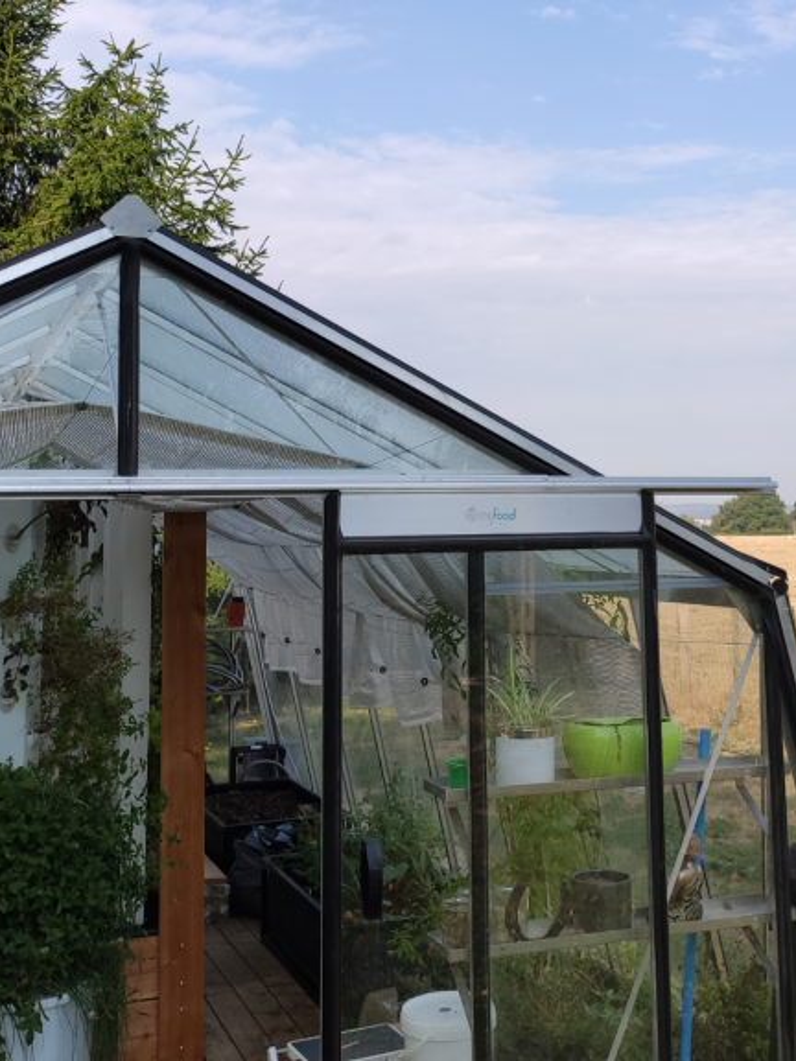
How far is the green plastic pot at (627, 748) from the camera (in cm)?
363.3
